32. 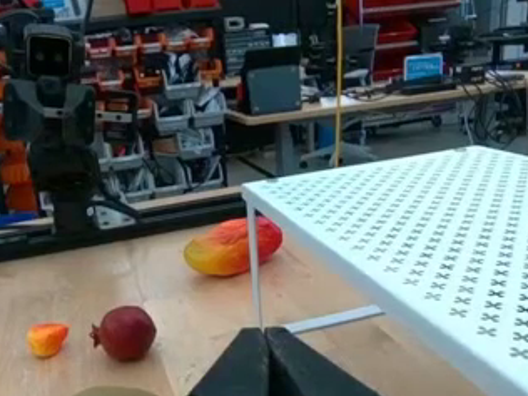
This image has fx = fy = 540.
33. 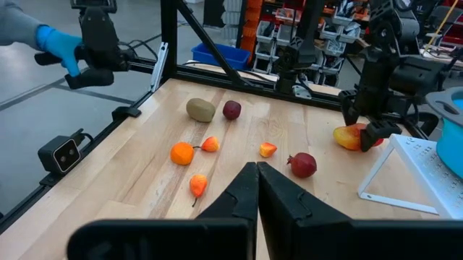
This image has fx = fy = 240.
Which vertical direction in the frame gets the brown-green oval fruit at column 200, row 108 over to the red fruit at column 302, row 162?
Down.

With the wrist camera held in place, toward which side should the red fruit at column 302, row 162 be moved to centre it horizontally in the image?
Left.

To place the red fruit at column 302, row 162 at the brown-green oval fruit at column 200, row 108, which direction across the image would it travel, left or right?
Left.

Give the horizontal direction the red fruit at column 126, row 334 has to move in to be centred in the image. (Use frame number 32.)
Right.

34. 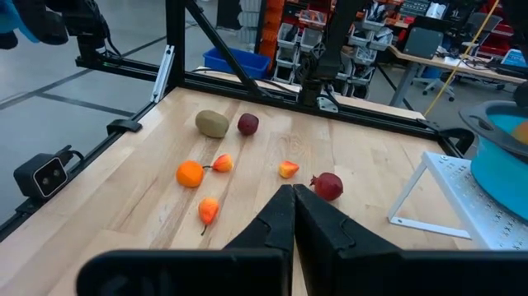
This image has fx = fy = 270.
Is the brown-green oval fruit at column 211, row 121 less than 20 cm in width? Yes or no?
Yes.

